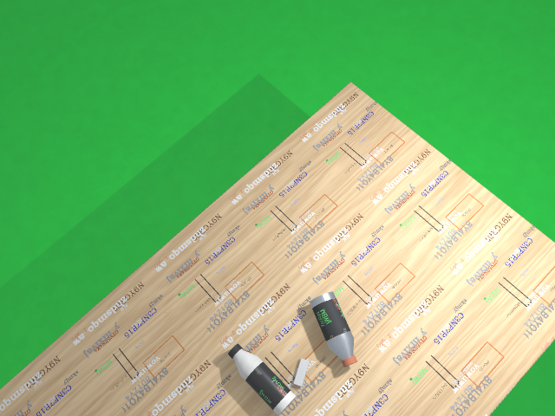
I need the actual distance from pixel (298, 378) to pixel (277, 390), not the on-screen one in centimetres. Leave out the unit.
6.3
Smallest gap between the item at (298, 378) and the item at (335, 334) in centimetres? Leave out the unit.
4.9
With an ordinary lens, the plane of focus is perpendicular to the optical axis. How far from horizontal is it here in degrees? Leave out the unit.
22
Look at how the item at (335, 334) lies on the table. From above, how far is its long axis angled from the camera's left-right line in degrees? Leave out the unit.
68
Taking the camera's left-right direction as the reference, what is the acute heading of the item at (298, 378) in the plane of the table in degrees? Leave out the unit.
71
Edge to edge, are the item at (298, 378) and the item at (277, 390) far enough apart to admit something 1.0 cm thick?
Yes.
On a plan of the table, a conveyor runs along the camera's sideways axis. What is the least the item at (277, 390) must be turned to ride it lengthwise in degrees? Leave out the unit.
44
